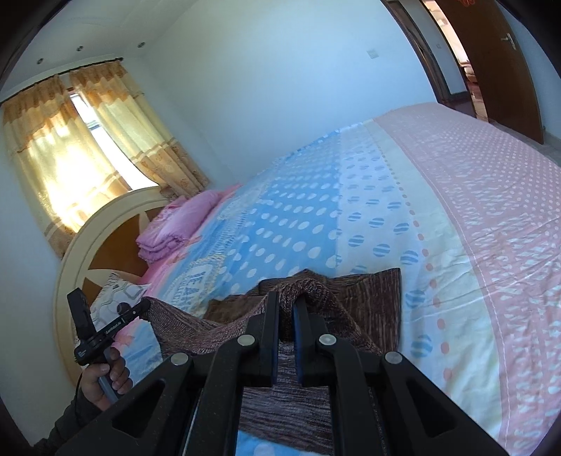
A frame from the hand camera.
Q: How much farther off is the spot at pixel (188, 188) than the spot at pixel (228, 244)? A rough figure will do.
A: around 98 centimetres
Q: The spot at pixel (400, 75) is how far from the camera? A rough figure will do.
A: around 133 centimetres
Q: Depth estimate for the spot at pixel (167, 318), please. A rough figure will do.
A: around 29 centimetres
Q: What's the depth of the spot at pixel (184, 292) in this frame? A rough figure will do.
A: around 64 centimetres
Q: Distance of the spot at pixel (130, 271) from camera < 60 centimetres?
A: no
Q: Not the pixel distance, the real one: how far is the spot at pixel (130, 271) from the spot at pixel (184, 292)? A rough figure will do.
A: around 85 centimetres
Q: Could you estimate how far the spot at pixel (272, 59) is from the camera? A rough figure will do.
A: around 152 centimetres
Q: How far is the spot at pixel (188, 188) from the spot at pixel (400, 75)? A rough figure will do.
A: around 222 centimetres
